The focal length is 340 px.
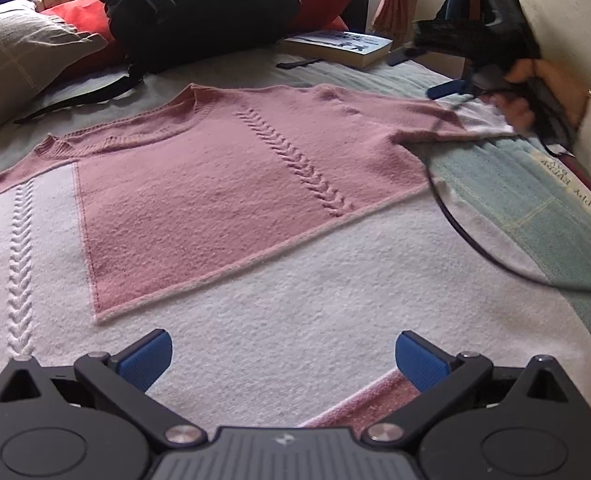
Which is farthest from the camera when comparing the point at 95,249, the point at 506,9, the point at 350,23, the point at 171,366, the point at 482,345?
the point at 350,23

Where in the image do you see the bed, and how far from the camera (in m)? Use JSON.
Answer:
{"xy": [533, 199], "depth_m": 0.311}

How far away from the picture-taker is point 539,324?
188 millimetres

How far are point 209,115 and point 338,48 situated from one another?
401mm

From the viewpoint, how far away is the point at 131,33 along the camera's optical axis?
0.445m

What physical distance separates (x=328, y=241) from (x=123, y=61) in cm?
58.5

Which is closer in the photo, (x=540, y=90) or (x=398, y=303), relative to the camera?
(x=398, y=303)

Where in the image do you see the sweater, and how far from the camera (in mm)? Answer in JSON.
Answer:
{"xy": [215, 190], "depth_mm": 249}

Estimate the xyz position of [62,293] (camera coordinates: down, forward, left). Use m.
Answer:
(0.031, 0.171, 0.140)

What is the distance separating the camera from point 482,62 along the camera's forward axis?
0.289 m

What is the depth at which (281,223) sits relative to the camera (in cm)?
22.9

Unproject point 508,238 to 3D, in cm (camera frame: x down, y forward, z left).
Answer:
(-0.3, 23.6, -16.9)

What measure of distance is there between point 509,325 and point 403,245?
0.296ft

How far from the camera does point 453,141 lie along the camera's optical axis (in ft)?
1.227

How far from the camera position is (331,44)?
64.4 centimetres

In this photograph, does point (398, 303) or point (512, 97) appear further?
point (512, 97)

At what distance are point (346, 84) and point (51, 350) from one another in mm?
503

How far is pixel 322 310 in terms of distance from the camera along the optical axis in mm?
183

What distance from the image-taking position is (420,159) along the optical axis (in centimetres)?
32.0
